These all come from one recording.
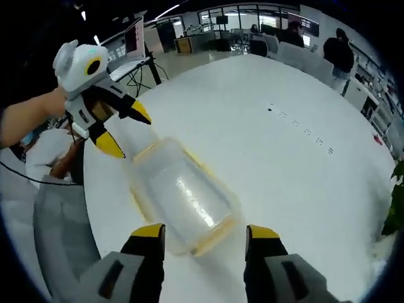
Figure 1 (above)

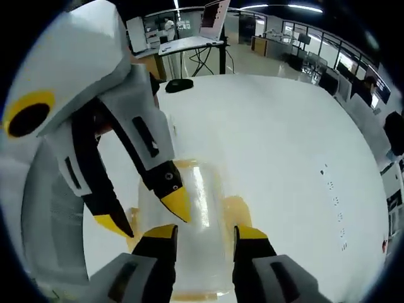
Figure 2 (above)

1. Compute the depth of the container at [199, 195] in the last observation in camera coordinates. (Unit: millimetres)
Somewhere near 225 mm.
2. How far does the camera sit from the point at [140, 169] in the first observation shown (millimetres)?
291 mm or so.
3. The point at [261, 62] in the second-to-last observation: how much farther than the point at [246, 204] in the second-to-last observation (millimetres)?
Just about 351 mm.
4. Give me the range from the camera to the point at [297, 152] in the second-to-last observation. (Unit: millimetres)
242 mm, roughly.
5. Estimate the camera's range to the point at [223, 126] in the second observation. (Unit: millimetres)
About 306 mm.
